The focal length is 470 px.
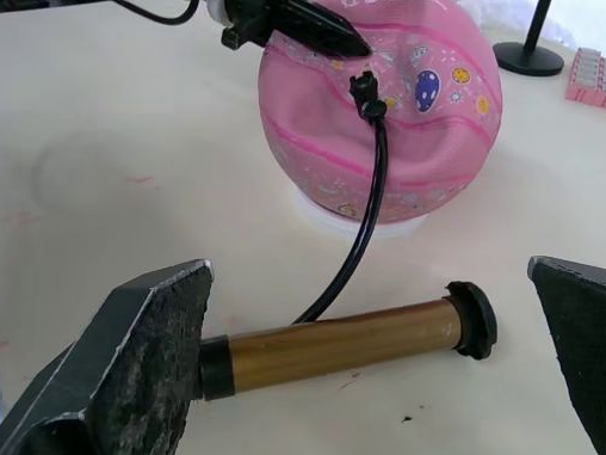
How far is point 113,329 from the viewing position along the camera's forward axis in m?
0.07

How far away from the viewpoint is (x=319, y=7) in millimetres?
332

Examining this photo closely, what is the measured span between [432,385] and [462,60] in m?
0.20

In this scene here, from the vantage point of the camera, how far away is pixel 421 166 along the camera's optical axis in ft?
0.95

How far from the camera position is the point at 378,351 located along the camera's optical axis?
262 mm

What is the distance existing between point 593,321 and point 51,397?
0.08 meters

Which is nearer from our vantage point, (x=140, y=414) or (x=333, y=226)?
(x=140, y=414)

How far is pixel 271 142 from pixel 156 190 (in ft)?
0.39

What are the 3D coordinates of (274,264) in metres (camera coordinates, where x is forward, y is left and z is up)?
(0.335, 0.019, -0.026)

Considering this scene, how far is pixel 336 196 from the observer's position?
0.33 metres

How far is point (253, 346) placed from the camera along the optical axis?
244 mm

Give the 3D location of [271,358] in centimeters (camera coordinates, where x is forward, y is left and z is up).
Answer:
(24.4, 1.6, -6.9)

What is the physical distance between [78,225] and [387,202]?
232 millimetres

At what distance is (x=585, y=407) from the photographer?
0.258ft

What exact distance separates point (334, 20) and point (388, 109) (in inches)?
2.92

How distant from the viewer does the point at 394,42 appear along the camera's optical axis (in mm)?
333

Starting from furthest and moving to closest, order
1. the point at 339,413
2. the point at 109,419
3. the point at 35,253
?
the point at 35,253, the point at 339,413, the point at 109,419

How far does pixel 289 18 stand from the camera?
33.3 centimetres

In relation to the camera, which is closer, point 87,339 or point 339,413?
point 87,339

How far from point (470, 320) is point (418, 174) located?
0.311 ft

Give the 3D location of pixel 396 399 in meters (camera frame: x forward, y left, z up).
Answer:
(0.255, -0.052, -0.096)

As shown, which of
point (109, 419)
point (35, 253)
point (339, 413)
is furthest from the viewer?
point (35, 253)
